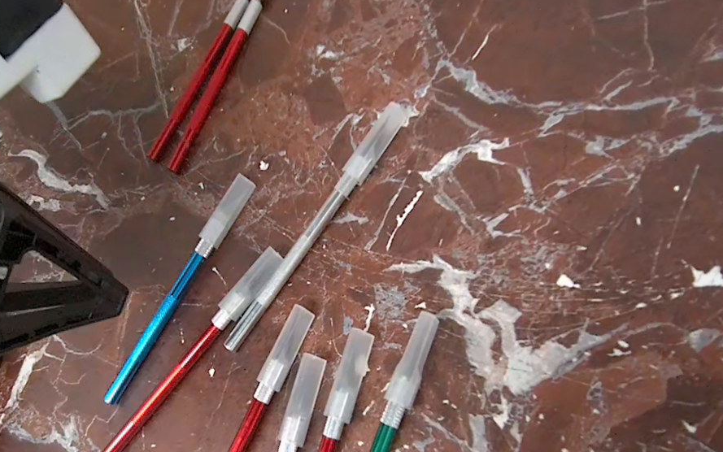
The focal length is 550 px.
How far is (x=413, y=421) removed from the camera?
235 millimetres

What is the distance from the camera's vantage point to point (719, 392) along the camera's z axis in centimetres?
20.8

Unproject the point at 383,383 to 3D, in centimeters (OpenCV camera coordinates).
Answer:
(0.9, 6.8, 24.7)

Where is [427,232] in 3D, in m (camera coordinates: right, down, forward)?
(0.030, 0.004, 0.271)

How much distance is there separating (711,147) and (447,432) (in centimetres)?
15.3

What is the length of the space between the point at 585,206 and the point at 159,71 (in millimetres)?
284

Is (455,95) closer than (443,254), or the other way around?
(443,254)

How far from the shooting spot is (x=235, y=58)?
359mm

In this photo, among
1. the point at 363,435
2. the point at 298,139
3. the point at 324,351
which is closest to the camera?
the point at 363,435

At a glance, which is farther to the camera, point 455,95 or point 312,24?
point 312,24

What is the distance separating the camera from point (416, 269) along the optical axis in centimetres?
26.5

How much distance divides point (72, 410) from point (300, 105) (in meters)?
0.21

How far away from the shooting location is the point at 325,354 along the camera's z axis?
0.26 meters

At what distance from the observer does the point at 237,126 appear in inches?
13.34

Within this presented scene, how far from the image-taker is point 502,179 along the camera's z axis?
27.0 centimetres

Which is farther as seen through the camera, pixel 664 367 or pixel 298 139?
pixel 298 139

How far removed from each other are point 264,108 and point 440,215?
13.1cm

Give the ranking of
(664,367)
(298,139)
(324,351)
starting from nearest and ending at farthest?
(664,367)
(324,351)
(298,139)

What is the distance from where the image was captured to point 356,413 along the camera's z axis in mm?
244

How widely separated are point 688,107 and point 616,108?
1.06 inches

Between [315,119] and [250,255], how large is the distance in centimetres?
8.1

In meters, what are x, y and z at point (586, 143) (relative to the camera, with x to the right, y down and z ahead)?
(0.099, -0.032, 0.264)

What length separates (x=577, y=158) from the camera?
0.26m
